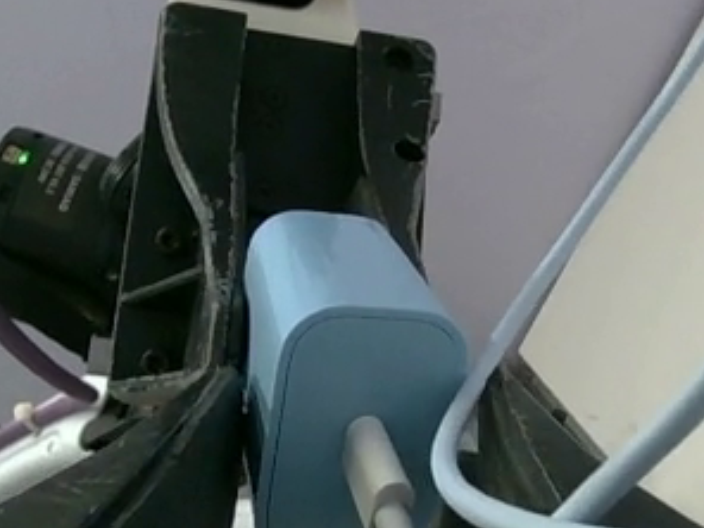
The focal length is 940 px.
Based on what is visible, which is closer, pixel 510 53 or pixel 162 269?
pixel 162 269

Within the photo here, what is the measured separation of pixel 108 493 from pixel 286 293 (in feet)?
0.152

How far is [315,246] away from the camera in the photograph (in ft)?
0.480

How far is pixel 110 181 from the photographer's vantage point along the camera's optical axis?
309mm

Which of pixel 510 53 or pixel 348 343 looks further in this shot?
pixel 510 53

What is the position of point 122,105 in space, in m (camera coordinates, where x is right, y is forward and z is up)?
(-0.171, 0.707, 0.118)

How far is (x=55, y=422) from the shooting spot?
43.2cm

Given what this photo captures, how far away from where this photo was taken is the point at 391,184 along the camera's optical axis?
0.215 metres

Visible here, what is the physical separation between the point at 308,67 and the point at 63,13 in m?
0.507

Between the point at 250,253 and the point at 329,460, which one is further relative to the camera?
the point at 250,253

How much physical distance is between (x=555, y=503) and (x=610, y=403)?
0.547m

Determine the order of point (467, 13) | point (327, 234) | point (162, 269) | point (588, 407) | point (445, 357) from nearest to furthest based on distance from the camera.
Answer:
1. point (445, 357)
2. point (327, 234)
3. point (162, 269)
4. point (588, 407)
5. point (467, 13)

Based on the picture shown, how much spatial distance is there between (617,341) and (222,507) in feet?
1.800

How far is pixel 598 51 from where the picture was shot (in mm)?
730

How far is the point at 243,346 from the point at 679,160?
575 mm

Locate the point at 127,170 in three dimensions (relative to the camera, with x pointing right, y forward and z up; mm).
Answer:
(-74, 312, 31)

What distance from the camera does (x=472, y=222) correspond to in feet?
2.464

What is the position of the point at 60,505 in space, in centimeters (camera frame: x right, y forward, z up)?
(-2.8, 9.2, -2.4)

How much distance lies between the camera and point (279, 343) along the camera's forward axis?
0.128 m

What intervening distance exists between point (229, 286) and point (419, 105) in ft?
0.309

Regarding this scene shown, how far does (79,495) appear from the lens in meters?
0.095

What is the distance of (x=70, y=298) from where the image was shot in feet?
1.011

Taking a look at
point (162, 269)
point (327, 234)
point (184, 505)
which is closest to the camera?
point (184, 505)
